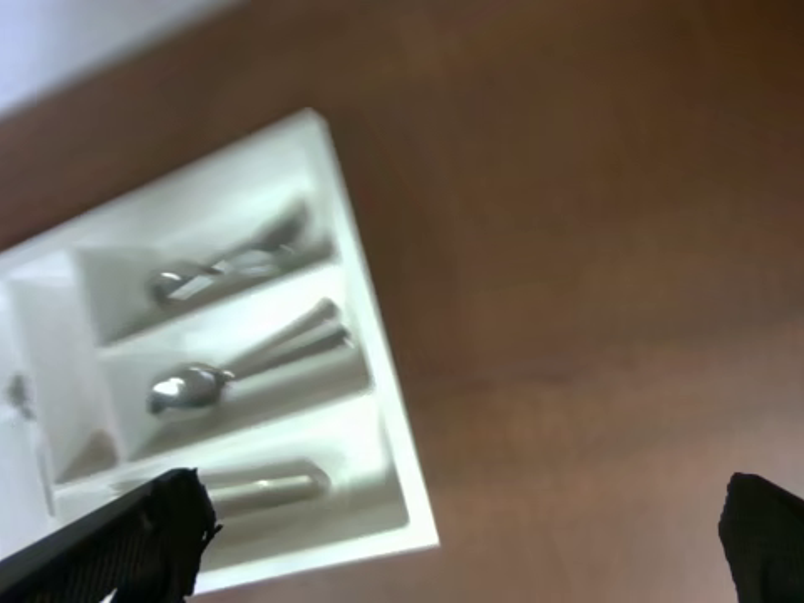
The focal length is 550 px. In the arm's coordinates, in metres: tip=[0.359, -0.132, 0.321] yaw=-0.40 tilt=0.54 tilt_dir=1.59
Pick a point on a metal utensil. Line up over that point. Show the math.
Metal utensil: at (188, 387)
Going straight down, the gripper lands at: (564, 372)
Offset right in the image ≈ -0.321 m
Offset up in the image ≈ -0.021 m
Image right, in the arm's axes = (cos(yaw), sin(yaw)) = (cos(-0.40), sin(-0.40)) = (0.921, -0.389)
Image up, in the arm's axes = (-sin(yaw), cos(yaw)) = (0.389, 0.921)
Move = offset right × image right + offset up × image up = -0.321 × (0.921, -0.389) + (-0.021) × (0.389, 0.921) = (-0.304, 0.106) m
New position = tip + move = (0.359, -0.132) + (-0.304, 0.106) = (0.055, -0.026) m
Length of the move = √((-0.304)² + 0.106²) = 0.322 m
Lined up to begin with (within 0.02 m)? 0.322 ≥ 0.02, so no
